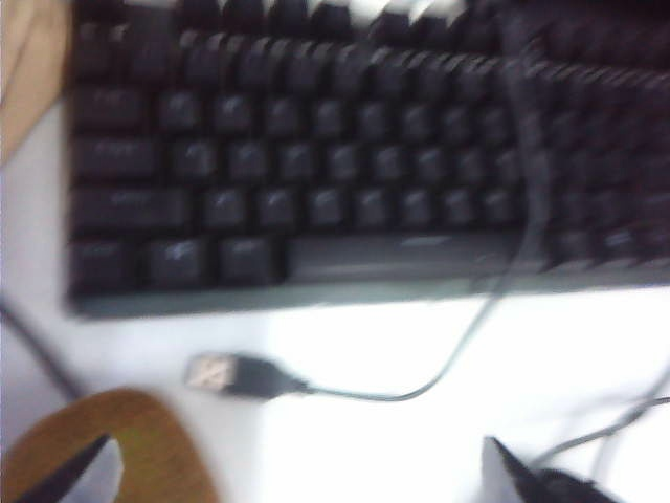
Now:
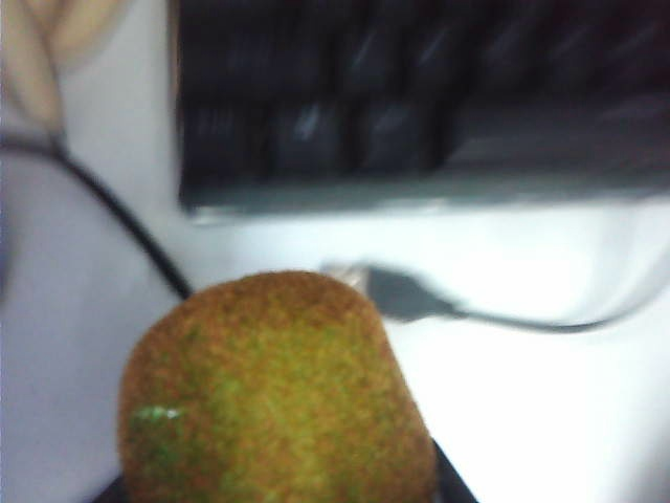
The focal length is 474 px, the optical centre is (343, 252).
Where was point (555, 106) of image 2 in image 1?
[368, 236]
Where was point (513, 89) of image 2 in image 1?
[338, 224]
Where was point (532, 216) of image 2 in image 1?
[367, 310]
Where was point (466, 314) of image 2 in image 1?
[315, 391]
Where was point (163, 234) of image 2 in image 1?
[50, 331]
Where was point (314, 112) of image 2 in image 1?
[184, 239]
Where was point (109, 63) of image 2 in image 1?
[11, 184]
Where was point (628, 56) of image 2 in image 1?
[419, 201]
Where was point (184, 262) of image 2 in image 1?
[68, 356]
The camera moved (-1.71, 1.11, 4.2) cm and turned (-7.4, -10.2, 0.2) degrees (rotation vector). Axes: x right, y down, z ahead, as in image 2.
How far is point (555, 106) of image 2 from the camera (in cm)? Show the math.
Match in image 1: (368, 236)
Lens distortion: small
Corrected for the turn = (368, 236) rotated by (7.4, 10.2, -0.2) degrees = (455, 172)
Disparity in x = 455 - 555 = -100 px
Pixels from centre = 455 - 343 = 112 px
Depth = (focal length * move right - pixels from centre * move ahead) / disparity = (474 * (-1.71) - 112 * 4.2) / (-100) = (-810.54 - 470.4) / (-100) = -1280.94 / (-100) = 12.8 cm
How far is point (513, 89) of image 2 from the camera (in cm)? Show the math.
Match in image 1: (338, 224)
Lens distortion: small
Corrected for the turn = (338, 224) rotated by (7.4, 10.2, -0.2) degrees = (424, 161)
Disparity in x = 424 - 513 = -89 px
Pixels from centre = 424 - 343 = 81 px
Depth = (focal length * move right - pixels from centre * move ahead) / disparity = (474 * (-1.71) - 81 * 4.2) / (-89) = (-810.54 - 340.2) / (-89) = -1150.74 / (-89) = 12.9 cm
